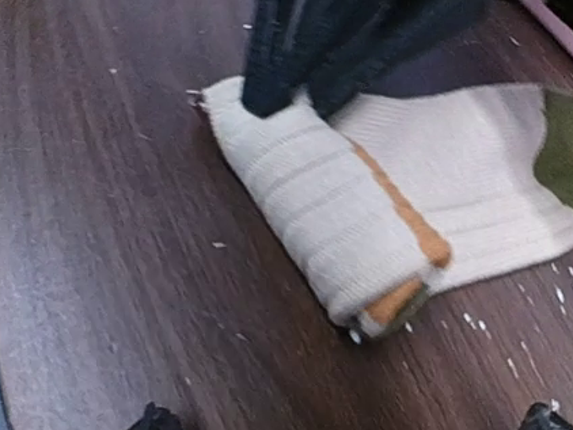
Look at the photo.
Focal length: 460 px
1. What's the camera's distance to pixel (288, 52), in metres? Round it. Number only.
0.13
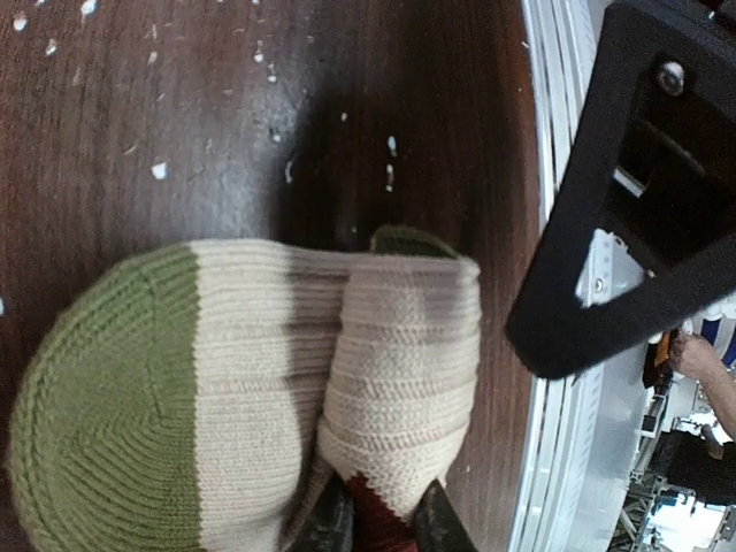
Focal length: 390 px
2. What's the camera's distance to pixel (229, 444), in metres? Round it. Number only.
0.07
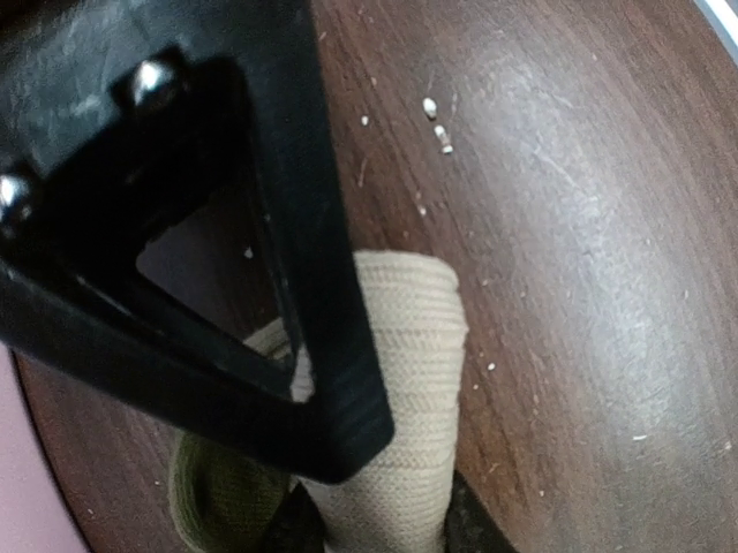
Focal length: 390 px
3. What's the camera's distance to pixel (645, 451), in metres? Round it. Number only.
0.08
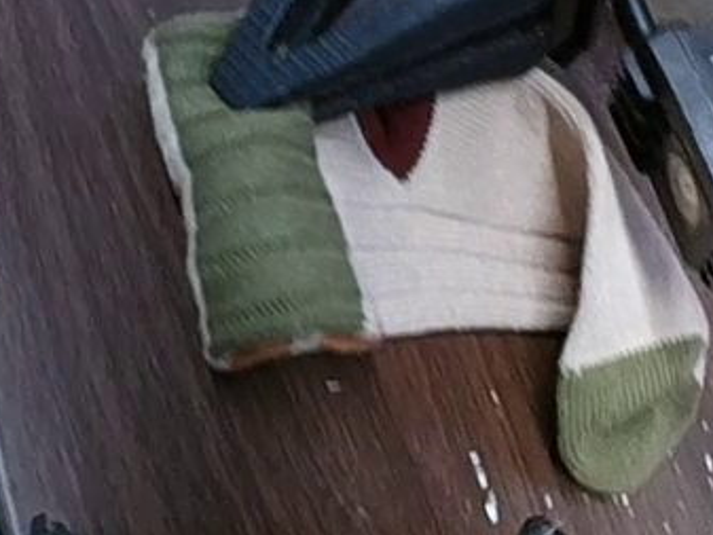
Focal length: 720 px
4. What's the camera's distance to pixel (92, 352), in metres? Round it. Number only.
0.14
